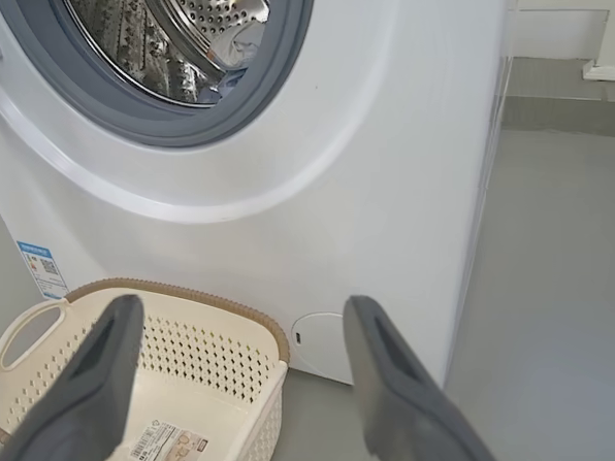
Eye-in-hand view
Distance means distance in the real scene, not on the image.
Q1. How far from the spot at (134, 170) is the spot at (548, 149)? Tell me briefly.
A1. 0.823 meters or so.

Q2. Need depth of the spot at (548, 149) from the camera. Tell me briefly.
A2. 1.039 meters from the camera.

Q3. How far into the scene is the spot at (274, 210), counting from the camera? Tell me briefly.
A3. Looks like 0.468 meters.

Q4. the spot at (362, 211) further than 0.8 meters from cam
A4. No.

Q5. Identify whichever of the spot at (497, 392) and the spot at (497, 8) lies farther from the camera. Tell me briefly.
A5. Probably the spot at (497, 392).

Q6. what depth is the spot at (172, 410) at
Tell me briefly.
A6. Somewhere near 0.576 meters.

